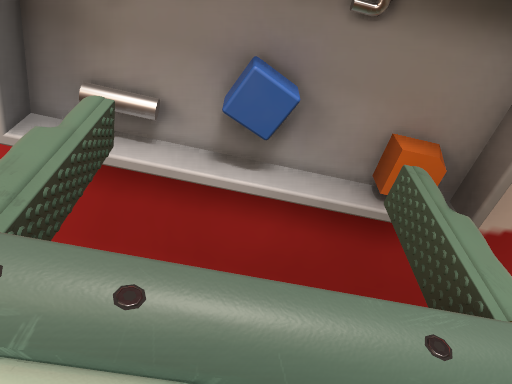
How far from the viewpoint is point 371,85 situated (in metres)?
0.213

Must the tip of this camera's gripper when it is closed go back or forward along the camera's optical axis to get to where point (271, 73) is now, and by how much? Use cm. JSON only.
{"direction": "forward", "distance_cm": 4.4}

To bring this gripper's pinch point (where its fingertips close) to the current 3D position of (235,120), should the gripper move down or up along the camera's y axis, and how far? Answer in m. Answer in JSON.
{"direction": "up", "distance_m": 0.023}

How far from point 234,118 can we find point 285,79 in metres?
0.034

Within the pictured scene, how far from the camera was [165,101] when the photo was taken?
0.219 metres

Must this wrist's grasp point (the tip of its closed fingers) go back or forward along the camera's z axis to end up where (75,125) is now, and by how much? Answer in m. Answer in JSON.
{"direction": "back", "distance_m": 0.034}

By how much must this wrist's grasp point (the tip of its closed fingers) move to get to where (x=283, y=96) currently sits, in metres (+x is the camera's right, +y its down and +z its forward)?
(0.012, -0.034, 0.044)

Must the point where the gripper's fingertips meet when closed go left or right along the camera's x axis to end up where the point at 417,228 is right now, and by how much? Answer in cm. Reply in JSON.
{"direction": "right", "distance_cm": 5.3}

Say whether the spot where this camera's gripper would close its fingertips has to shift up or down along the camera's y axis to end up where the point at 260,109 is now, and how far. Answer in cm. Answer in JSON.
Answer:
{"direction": "up", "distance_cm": 2.8}

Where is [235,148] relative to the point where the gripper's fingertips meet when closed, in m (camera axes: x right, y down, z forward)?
(-0.014, -0.012, 0.084)

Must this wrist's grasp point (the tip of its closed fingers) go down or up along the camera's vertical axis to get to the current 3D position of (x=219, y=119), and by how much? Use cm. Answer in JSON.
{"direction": "up", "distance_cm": 2.8}

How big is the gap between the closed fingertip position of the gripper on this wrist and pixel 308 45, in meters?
0.083

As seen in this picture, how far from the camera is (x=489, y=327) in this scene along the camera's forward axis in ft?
0.233

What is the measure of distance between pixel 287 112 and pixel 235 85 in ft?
0.102

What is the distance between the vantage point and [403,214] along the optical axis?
0.473 feet

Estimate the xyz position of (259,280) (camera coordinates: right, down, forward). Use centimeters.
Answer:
(0.1, 1.5, 6.7)

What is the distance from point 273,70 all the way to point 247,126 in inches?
1.26

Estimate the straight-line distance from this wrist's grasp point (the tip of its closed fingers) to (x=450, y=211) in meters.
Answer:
0.070

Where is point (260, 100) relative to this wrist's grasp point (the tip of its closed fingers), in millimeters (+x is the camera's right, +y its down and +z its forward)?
(1, -32, 45)

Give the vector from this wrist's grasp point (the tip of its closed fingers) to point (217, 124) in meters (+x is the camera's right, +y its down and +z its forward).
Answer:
(-0.024, -0.025, 0.075)
